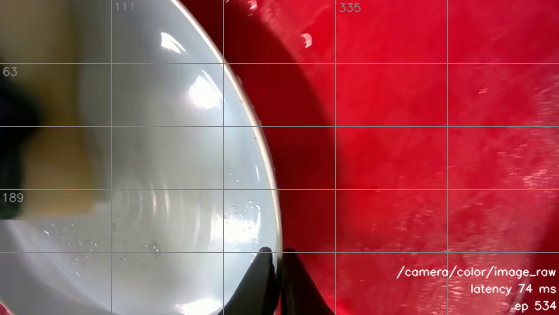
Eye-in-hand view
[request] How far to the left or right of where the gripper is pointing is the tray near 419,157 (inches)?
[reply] Right: 2 inches
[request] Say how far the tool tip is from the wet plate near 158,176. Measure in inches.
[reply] 2 inches
